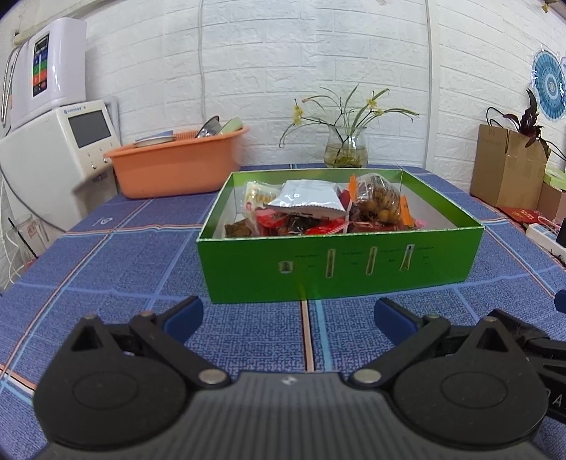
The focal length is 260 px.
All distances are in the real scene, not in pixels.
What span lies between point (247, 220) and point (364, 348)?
18.1cm

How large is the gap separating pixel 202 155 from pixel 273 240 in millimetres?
345

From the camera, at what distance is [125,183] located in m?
0.496

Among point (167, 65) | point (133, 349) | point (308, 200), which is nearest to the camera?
point (133, 349)

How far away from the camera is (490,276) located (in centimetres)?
25.7

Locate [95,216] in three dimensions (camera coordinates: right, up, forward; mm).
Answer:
(-430, 41, 458)

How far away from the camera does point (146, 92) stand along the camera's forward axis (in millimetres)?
620

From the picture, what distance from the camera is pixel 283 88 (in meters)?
0.647

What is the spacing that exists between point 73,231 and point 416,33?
1.019m

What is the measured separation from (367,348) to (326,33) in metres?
0.749

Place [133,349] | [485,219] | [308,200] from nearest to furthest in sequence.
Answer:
1. [133,349]
2. [308,200]
3. [485,219]

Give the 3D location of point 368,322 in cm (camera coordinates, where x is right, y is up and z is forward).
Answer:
(6.7, -7.7, 21.7)

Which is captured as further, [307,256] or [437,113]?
[437,113]

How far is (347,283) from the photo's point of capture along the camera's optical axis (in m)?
0.238

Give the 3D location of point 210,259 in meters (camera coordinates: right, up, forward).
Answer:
(-0.070, -0.021, 0.216)

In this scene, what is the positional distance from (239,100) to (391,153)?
1.556 ft

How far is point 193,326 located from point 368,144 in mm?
737

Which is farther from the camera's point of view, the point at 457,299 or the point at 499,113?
the point at 499,113

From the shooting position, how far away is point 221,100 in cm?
65.5

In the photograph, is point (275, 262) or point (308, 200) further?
point (308, 200)

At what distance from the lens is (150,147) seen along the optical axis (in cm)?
43.9

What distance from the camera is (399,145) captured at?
725 millimetres

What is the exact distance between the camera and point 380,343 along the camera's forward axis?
0.640 ft
